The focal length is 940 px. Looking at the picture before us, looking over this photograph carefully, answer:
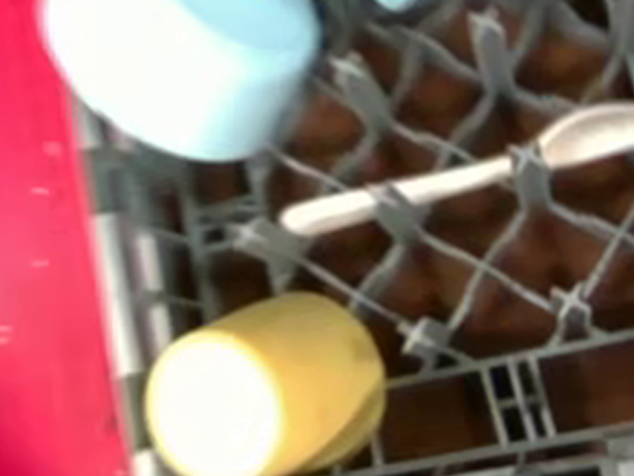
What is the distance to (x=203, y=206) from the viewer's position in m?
0.461

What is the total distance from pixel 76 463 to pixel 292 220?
6.66 inches

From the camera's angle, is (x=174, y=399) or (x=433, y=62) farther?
(x=433, y=62)

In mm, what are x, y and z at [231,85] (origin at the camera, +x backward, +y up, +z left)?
(-362, 59, 34)

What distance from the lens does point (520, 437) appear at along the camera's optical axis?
1.360 ft

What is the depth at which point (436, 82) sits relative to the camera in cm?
44.5

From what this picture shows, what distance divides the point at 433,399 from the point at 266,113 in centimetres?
14.4

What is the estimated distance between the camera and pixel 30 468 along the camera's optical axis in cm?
46.9

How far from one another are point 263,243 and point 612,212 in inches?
5.90

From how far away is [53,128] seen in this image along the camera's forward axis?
496 millimetres

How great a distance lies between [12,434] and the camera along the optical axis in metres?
0.475

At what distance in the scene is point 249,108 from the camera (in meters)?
0.376

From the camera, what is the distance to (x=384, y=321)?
1.416 feet

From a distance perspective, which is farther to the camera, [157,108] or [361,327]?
[361,327]

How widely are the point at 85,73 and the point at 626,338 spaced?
242 millimetres

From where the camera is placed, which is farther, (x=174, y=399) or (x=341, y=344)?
(x=341, y=344)

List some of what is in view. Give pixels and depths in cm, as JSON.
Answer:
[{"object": "white spoon", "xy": [474, 177], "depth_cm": 40.5}]

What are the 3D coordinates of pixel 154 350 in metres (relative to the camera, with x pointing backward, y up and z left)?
(-0.379, -0.046, 0.067)
